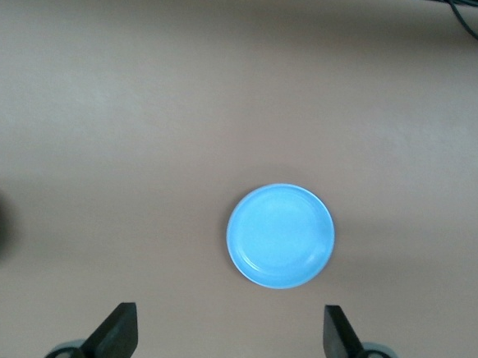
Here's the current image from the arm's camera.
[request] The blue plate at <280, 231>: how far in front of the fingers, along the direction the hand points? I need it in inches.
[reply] ~16.9 inches
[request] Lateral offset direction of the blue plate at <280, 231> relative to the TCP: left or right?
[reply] right
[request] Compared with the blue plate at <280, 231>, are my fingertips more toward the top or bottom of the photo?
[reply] bottom
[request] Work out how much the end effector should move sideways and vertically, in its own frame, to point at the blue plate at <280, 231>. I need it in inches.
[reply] right: 2.5 inches, then down: 2.3 inches
